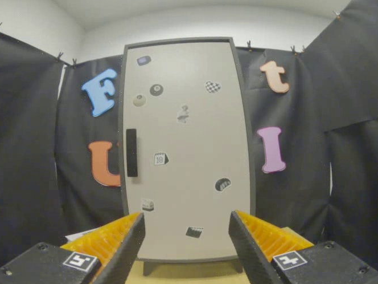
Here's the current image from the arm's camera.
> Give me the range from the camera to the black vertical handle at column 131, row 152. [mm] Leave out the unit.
487
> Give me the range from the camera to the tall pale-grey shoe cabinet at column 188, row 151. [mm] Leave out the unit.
500
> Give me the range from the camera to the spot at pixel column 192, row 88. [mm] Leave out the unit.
520
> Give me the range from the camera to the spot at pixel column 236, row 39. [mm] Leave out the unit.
1461
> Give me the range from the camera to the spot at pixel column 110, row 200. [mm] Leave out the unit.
990
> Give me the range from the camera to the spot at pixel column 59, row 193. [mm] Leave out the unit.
1001
